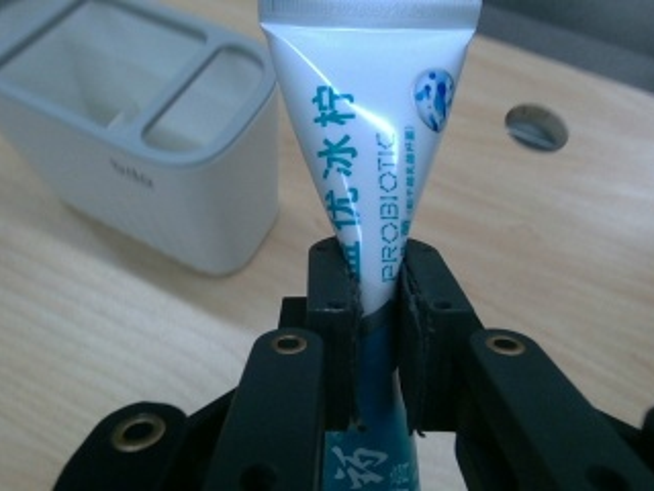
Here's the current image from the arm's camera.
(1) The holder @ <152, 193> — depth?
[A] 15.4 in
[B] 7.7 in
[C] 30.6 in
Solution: [B] 7.7 in
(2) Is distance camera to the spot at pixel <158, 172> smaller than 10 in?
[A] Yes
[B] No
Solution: [A] Yes
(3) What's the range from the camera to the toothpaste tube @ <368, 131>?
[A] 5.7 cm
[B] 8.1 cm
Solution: [B] 8.1 cm
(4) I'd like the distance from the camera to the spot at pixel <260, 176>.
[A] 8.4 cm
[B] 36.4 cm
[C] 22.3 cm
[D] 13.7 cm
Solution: [C] 22.3 cm
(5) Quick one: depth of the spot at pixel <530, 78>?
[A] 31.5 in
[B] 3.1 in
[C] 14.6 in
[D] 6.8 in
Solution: [C] 14.6 in
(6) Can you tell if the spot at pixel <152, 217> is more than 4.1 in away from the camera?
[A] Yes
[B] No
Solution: [A] Yes
